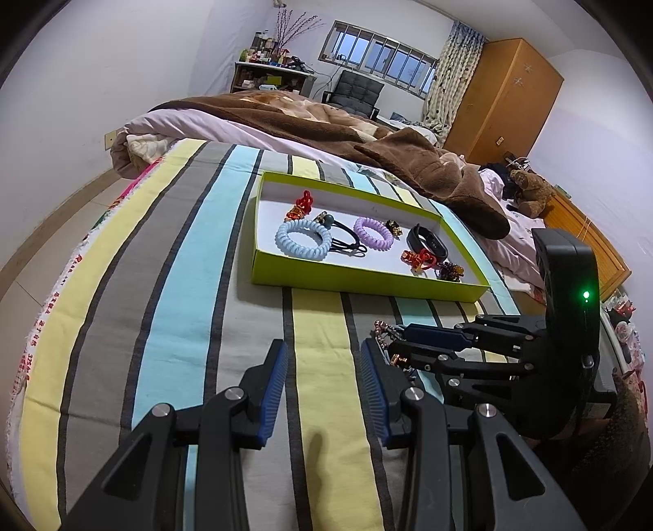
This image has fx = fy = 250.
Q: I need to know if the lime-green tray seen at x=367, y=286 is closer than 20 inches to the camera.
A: Yes.
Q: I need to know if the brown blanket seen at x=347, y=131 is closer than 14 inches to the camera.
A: No.
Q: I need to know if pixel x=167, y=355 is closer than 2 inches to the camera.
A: No.
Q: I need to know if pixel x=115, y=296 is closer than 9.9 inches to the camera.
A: Yes.
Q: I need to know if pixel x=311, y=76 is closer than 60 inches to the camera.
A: No.
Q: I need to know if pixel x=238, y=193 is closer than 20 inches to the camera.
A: Yes.
